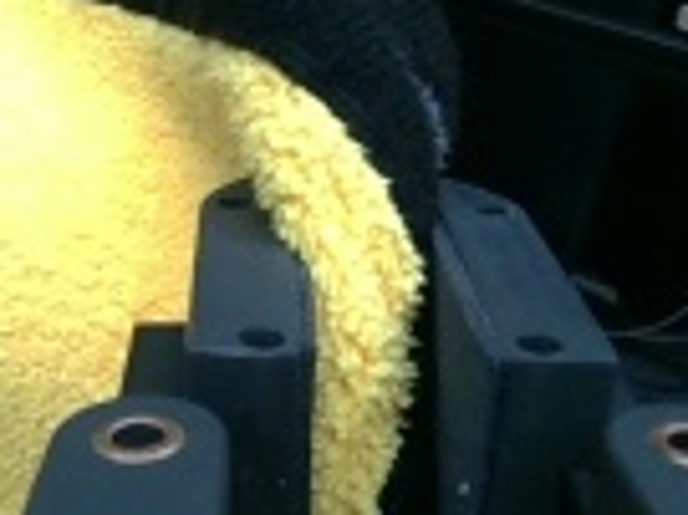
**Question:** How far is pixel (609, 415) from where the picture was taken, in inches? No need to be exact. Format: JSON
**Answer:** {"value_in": 3}

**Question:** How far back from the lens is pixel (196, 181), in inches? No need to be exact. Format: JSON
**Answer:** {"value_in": 4}

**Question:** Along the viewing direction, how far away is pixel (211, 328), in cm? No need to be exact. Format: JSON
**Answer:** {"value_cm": 8}

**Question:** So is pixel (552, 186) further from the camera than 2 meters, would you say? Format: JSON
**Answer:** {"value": false}

